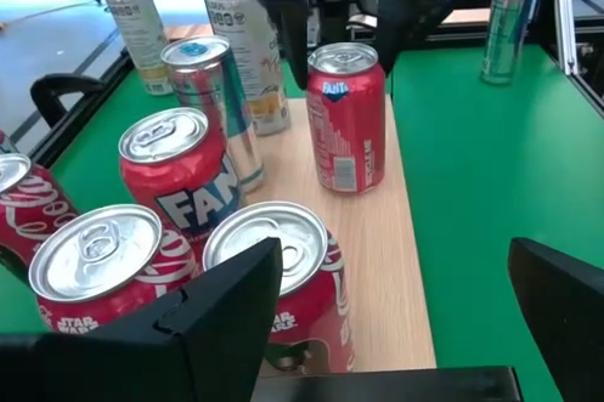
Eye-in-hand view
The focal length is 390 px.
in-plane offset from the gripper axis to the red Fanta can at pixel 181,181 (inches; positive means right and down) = [-4.5, 0.8]
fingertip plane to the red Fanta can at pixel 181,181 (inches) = 4.7
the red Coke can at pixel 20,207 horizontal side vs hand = left
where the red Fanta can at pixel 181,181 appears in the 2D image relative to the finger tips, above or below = above
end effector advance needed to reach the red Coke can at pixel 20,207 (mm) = 163
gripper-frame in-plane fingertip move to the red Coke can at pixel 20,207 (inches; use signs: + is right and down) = [-10.2, 2.2]
